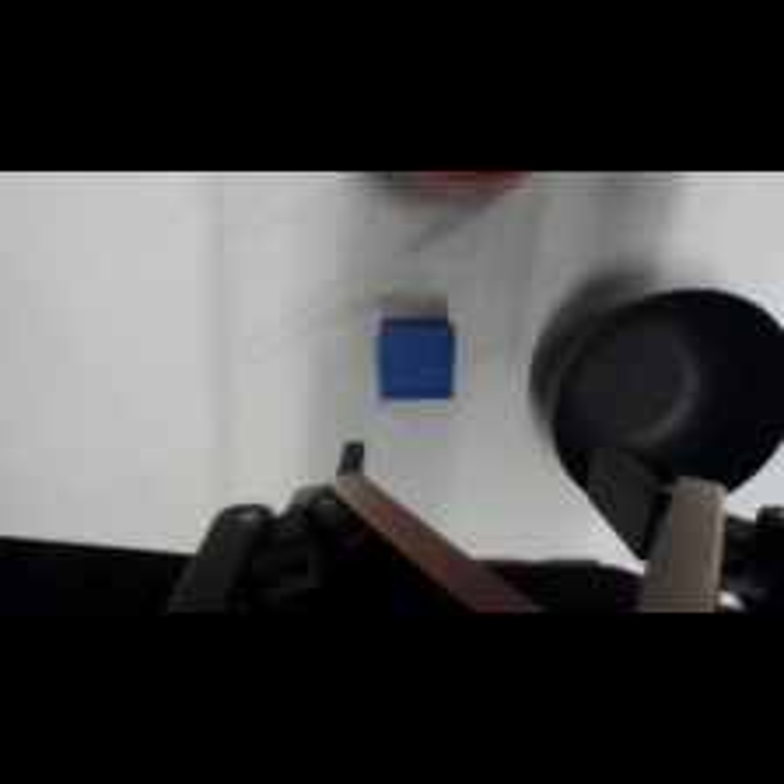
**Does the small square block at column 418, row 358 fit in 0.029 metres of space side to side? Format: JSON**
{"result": false}

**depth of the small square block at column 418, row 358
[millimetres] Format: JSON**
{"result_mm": 321}

